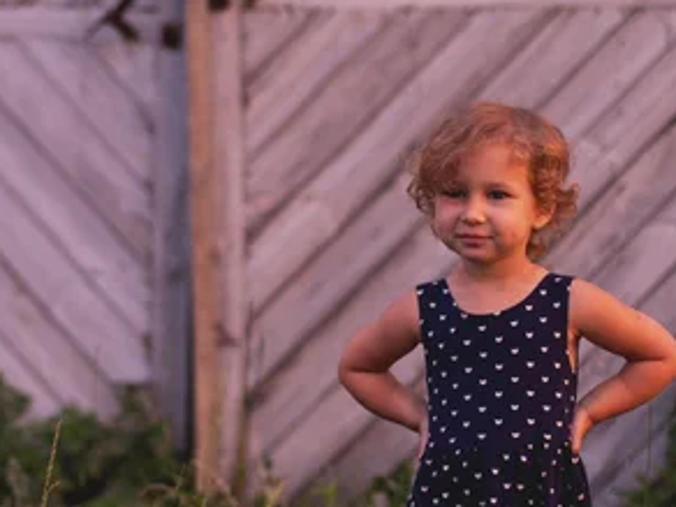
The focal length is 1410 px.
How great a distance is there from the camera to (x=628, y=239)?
4.25 m

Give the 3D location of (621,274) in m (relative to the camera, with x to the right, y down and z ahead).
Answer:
(0.83, 0.06, 4.26)

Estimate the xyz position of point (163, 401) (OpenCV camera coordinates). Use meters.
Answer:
(-0.54, 0.46, 4.35)

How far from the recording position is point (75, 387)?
4.36 metres

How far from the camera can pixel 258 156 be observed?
4171 mm

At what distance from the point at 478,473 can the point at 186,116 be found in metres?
2.28

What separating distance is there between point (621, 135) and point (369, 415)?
3.65ft

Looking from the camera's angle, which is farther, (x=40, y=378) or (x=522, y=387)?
(x=40, y=378)

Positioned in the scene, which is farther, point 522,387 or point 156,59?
point 156,59

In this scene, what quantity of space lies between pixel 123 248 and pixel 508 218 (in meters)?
2.32

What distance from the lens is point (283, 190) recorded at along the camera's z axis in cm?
418

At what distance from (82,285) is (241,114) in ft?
2.47

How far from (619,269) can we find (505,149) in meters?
2.11

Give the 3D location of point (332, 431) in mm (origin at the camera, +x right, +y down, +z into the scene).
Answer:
(-19, 527, 4217)

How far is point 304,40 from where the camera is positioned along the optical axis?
4.18 metres

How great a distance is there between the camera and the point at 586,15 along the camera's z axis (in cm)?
424

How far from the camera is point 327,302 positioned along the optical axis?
4.21 meters

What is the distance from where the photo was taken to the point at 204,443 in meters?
4.11

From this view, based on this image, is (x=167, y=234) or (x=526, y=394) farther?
(x=167, y=234)

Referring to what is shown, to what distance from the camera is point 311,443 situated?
422cm

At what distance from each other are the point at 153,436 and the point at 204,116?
967 millimetres
